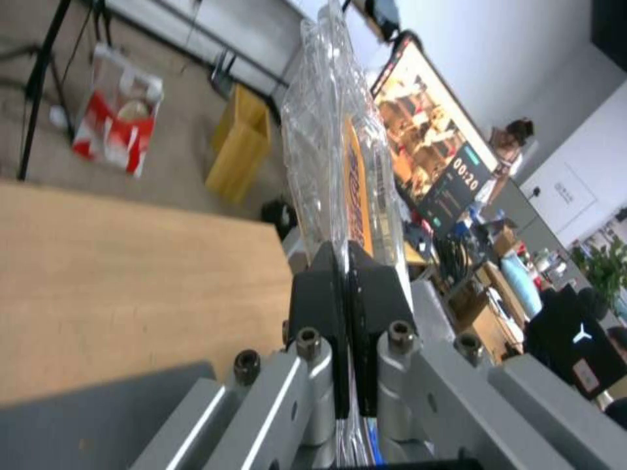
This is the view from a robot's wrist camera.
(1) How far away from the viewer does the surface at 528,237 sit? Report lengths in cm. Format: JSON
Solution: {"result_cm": 526.5}
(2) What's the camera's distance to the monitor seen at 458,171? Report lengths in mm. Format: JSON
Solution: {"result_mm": 1377}
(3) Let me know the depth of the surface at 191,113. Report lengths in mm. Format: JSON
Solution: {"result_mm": 2279}
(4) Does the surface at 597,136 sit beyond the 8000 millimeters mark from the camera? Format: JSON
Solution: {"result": false}
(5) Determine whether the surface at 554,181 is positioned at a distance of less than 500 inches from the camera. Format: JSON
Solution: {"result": true}
